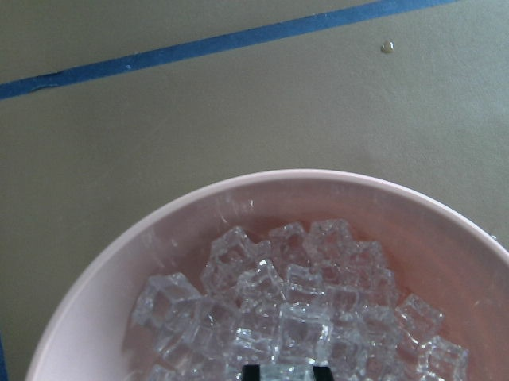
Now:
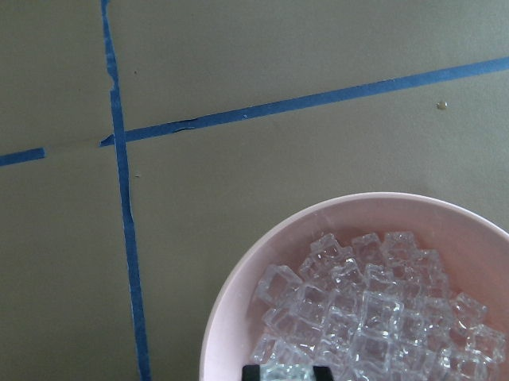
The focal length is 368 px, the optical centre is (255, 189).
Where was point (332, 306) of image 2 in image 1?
[239, 328]
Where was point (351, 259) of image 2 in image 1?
[265, 262]
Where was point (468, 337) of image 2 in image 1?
[420, 356]
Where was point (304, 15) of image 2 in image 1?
out of view
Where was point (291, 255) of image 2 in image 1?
[186, 258]
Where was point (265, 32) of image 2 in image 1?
out of view
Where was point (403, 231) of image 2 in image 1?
[333, 219]
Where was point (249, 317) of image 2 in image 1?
[128, 348]
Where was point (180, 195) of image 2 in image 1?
[43, 180]
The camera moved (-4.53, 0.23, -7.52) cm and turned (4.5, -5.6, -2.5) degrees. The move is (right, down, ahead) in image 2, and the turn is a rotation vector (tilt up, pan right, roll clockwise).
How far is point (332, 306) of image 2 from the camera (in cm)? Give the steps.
In image 1: (239, 328)
Lens distortion: small
Without the rotation = (239, 328) rotated by (-4.5, 5.6, 2.5) degrees = (268, 362)
Parallax in x = 268 − 332 = -64 px
Pixels from centre = 268 − 255 = 13 px
Depth = (focal length × move right − pixels from centre × move ahead) ÷ parallax = (368 × (-4.53) − 13 × (-7.52)) ÷ (-64) = (-1667.04 − (-97.76)) ÷ (-64) = -1569.28 ÷ (-64) = 24.5 cm
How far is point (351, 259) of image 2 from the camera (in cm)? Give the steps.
In image 1: (265, 262)
Lens distortion: small
Without the rotation = (265, 262) rotated by (-4.5, 5.6, 2.5) degrees = (298, 294)
Parallax in x = 298 − 351 = -53 px
Pixels from centre = 298 − 255 = 43 px
Depth = (focal length × move right − pixels from centre × move ahead) ÷ parallax = (368 × (-4.53) − 43 × (-7.52)) ÷ (-53) = (-1667.04 − (-323.36)) ÷ (-53) = -1343.68 ÷ (-53) = 25.4 cm
